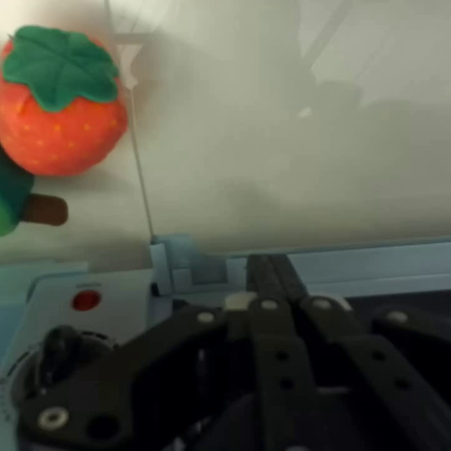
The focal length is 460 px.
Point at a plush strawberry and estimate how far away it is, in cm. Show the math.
Pixel: (60, 131)
Edge pixels: (59, 29), (59, 176)
Span in pixels = 176 − 29 = 147 px
Real span ≈ 5.2 cm
Distance from the camera = focal length × real span / span in pixels = 460 × 5.2 / 147 = 16.3 cm
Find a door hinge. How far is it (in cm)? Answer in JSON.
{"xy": [170, 263], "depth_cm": 20.8}
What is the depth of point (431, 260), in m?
0.21
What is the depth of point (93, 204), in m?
0.23
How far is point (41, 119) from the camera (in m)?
0.16
